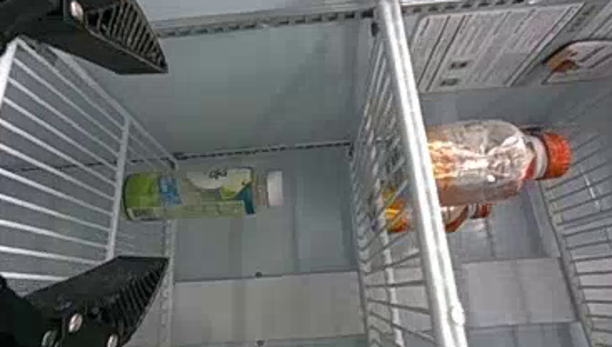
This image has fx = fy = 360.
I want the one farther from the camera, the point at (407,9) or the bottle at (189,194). bottle at (189,194)
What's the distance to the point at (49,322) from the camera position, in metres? 0.106
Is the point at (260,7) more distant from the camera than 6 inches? Yes
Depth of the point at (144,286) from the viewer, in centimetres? 15.6
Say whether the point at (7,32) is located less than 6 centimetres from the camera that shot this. No
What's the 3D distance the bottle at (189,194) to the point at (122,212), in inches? 3.2
